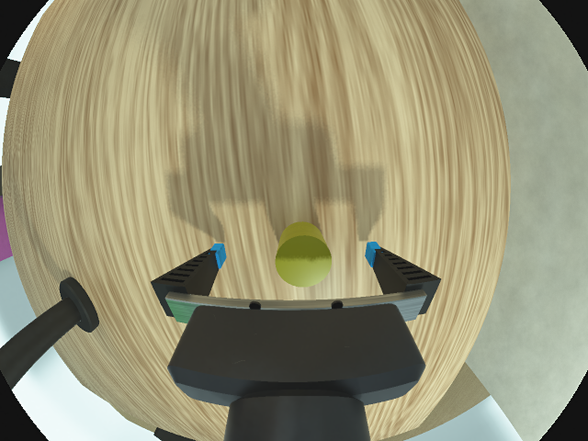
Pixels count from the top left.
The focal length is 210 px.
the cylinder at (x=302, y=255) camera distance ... 115 mm
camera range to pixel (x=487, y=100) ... 121 mm
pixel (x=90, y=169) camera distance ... 137 mm
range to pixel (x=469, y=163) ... 136 mm
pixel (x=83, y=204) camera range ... 145 mm
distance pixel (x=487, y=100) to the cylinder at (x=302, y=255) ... 250 mm
